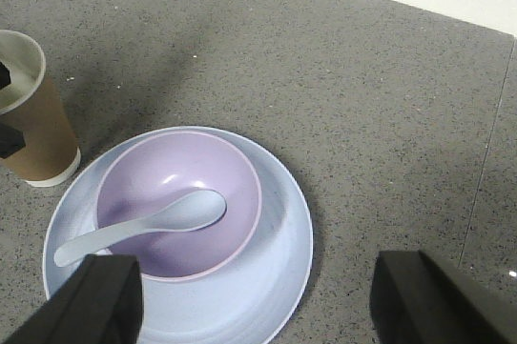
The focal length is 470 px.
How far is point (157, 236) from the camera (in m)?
0.410
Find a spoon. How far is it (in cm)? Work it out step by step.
Pixel: (202, 208)
Edge pixels: (54, 257), (224, 200)
Span in pixels = sqrt((224 - 54)^2 + (257 - 200)^2) = 179 px
Physical span: about 14.8 cm
Distance = focal length * physical span / span in pixels = 470 * 14.8 / 179 = 38.9 cm
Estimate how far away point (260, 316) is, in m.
0.369
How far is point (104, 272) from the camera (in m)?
0.107
